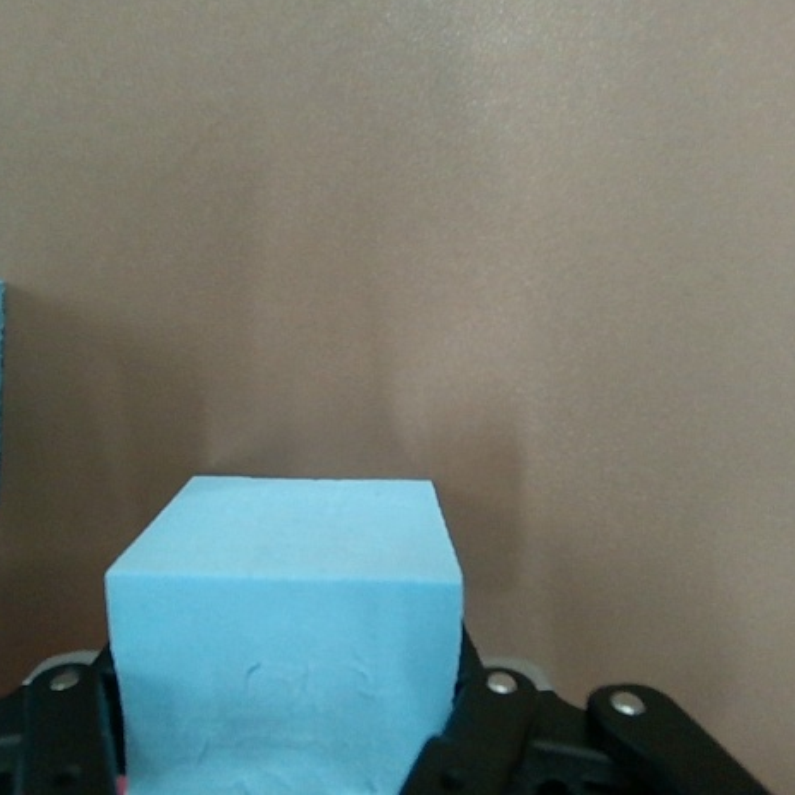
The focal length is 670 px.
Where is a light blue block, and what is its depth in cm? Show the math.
Position in the image: (285, 614)
Edges: (112, 635), (460, 635)
Size in pixels = 460 - 112 = 348 px
Real size ≈ 5.7 cm
Distance from the camera = focal length × real size / size in pixels = 670 × 5.7 / 348 = 11.0 cm
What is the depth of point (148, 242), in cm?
16.3
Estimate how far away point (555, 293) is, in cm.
15.7
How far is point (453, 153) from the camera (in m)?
0.155
